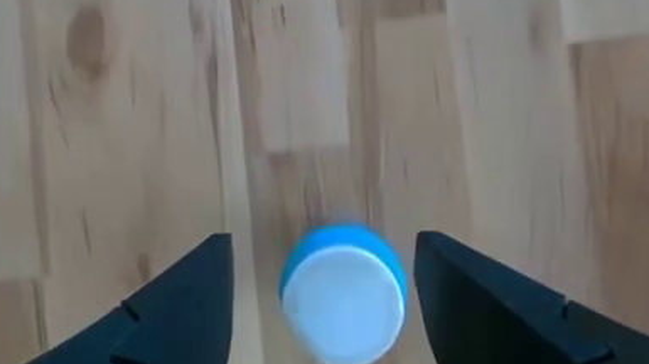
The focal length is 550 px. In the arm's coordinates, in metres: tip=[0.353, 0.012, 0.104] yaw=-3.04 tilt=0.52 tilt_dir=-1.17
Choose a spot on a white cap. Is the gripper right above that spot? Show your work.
White cap: at (342, 297)
Where the gripper would land: (337, 248)
Error right in the picture ≈ 0.002 m
Error up in the picture ≈ -0.011 m
Picture right, in the arm's axes = (cos(yaw), sin(yaw)) = (cos(-3.04), sin(-3.04)) = (-0.995, -0.101)
Picture up, in the arm's axes = (-sin(yaw), cos(yaw)) = (0.101, -0.995)
Move = error right × picture right + error up × picture up = 0.002 × (-0.995, -0.101) + (-0.011) × (0.101, -0.995) = (-0.003, 0.011) m
New position = tip + move = (0.353, 0.012) + (-0.003, 0.011) = (0.350, 0.023) m
Length of the move = √((-0.003)² + 0.011²) = 0.011 m
Lined up (within 0.02 m)? 0.011 < 0.02, so yes
